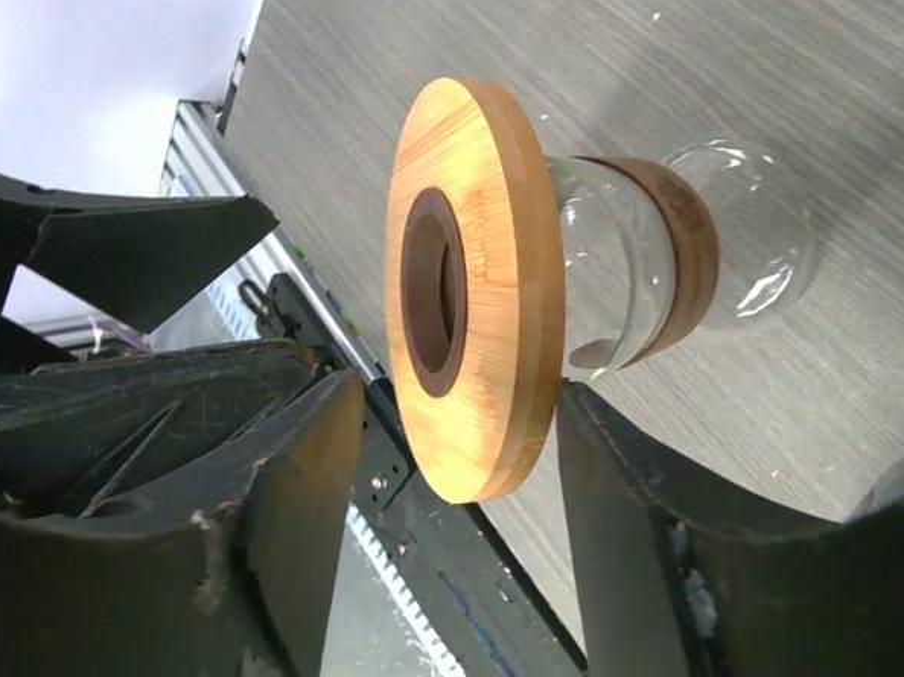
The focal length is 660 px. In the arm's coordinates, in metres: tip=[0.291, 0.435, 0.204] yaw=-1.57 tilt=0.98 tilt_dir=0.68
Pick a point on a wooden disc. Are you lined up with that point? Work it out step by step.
Wooden disc: pixel (472, 224)
Where the gripper would land if lowered vertically: (485, 379)
Gap right in the picture ~ -0.005 m
Gap up in the picture ~ 0.037 m
Picture right, in the arm's axes = (cos(yaw), sin(yaw)) = (cos(-1.57), sin(-1.57)) = (0.001, -1.000)
Picture up, in the arm's axes = (-sin(yaw), cos(yaw)) = (1.000, 0.001)
Move = gap right * picture right + gap up * picture up = -0.005 * (0.001, -1.000) + 0.037 * (1.000, 0.001) = (0.037, 0.005) m
Target = tip + move = (0.291, 0.435) + (0.037, 0.005) = (0.328, 0.440) m
Length of the move = sqrt(0.037**2 + 0.005**2) = 0.037 m
Lined up (within 0.02 m)? 0.037 >= 0.02, so no
